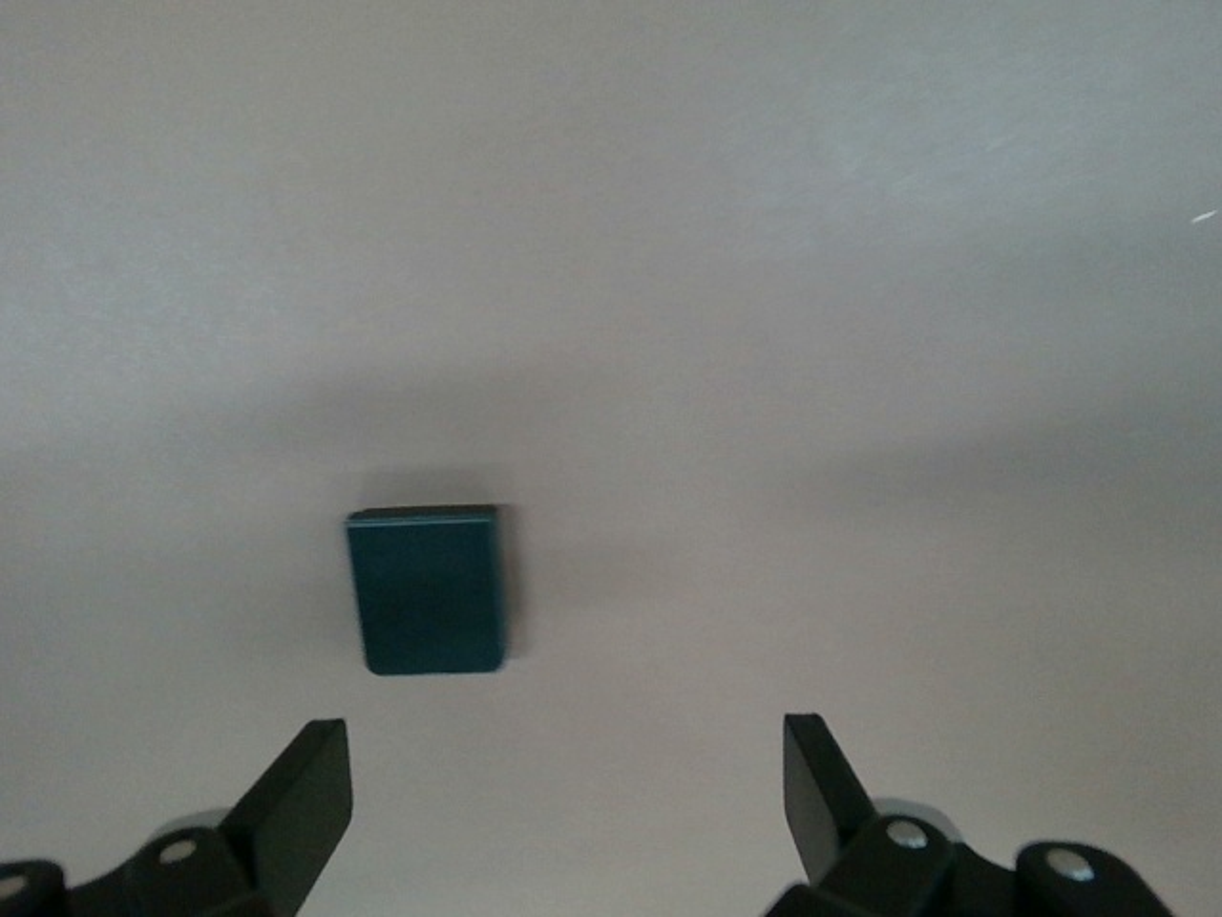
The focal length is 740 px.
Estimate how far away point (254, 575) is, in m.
0.37
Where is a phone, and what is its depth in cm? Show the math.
Location: (426, 589)
Endpoints: (354, 593), (518, 587)
Size in the image = √((518 - 354)² + (593 - 587)²) = 164 px
Actual size ≈ 7.8 cm
Distance from the camera = focal length × actual size / size in the image = 740 × 7.8 / 164 = 35.2 cm
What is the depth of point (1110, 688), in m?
0.38
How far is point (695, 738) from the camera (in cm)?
39.1
